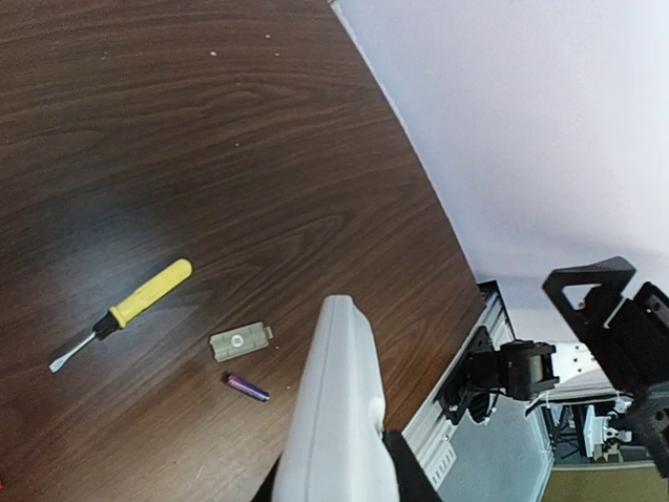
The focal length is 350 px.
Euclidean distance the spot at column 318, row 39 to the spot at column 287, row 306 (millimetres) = 451
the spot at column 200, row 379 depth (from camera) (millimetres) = 279
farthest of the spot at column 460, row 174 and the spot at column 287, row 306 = spot at column 460, row 174
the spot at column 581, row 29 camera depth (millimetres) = 396
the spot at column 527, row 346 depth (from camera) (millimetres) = 440
